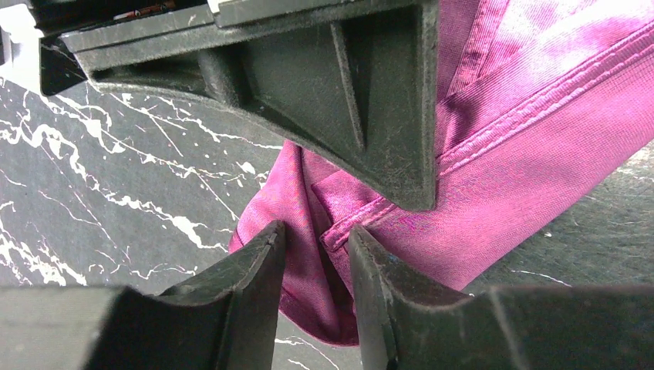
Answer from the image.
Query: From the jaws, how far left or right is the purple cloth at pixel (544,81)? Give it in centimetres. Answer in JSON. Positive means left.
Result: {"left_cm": -7.4}
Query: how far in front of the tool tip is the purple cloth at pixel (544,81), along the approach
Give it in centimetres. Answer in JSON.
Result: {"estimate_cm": 1.3}
